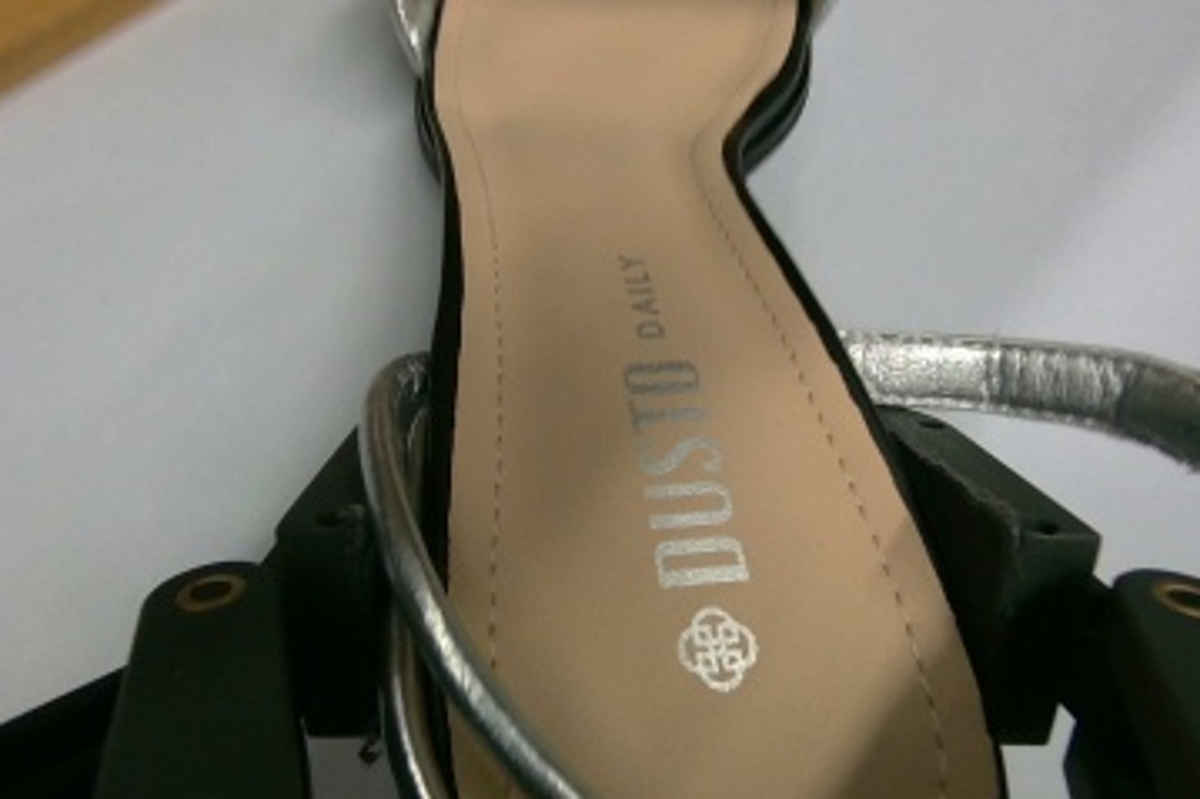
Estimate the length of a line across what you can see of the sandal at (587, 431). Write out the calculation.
Physical size ~ 5.3 cm
Edge pixels: (429, 470), (852, 367)
Size in pixels = sqrt((852 - 429)**2 + (470 - 367)**2) = 435 px
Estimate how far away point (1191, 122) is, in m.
0.17
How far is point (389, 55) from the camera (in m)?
0.17
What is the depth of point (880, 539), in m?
0.08
